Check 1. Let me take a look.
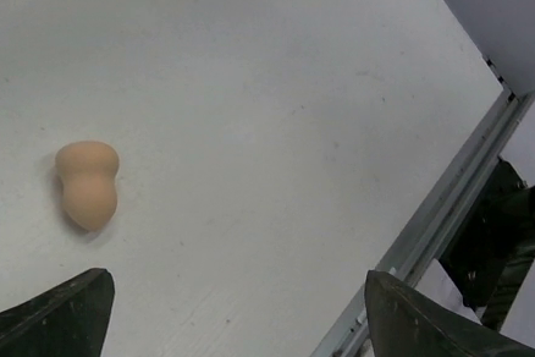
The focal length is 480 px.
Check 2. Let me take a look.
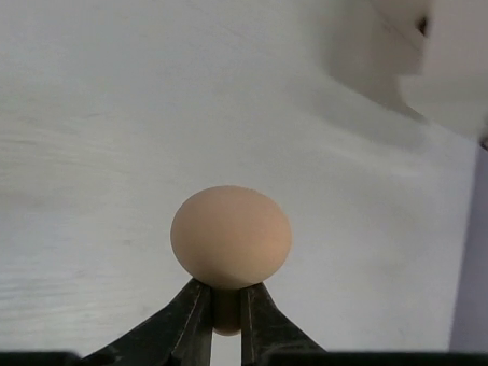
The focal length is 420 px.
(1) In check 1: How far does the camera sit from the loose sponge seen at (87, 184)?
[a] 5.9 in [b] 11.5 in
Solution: b
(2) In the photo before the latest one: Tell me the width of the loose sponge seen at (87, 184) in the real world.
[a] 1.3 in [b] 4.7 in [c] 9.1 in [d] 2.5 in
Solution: a
